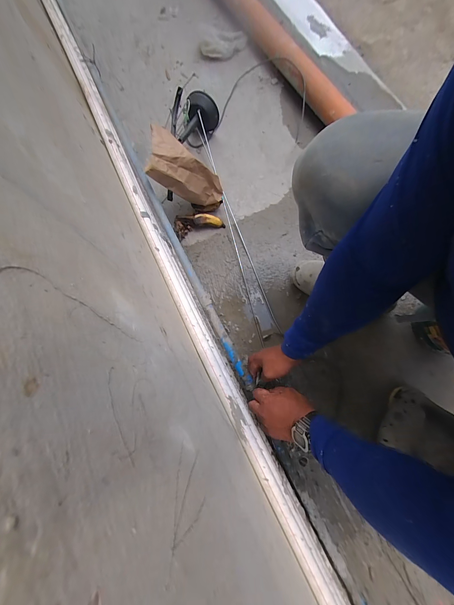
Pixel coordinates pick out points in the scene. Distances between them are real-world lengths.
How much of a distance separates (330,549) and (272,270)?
700mm

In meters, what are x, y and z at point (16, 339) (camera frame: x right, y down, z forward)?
(-0.069, 0.012, 0.081)

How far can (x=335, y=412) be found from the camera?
655 mm

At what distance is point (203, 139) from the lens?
2.705ft

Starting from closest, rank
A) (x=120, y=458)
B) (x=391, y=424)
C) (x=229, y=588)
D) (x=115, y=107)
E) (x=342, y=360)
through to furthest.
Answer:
(x=120, y=458) → (x=229, y=588) → (x=391, y=424) → (x=342, y=360) → (x=115, y=107)

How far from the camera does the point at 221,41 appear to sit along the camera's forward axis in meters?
0.888

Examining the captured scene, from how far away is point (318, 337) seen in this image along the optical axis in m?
0.451

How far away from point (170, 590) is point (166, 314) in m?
0.301

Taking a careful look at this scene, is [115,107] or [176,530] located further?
[115,107]

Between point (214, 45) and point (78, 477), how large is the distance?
1265mm

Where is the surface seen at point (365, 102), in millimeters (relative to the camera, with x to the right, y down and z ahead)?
(505, -725, 892)

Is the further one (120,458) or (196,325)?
(196,325)

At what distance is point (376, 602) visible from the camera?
55.9cm

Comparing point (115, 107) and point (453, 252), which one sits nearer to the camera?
point (453, 252)

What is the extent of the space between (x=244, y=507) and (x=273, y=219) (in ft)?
2.431

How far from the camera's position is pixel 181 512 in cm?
13.4

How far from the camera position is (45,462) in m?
0.070

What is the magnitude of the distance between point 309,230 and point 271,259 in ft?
1.059

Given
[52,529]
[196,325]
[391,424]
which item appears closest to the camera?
[52,529]

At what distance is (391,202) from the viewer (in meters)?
0.248

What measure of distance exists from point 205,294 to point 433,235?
0.456m

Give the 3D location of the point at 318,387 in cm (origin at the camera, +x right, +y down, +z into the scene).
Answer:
(25.6, 23.7, 68.1)

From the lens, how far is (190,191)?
69.0 cm
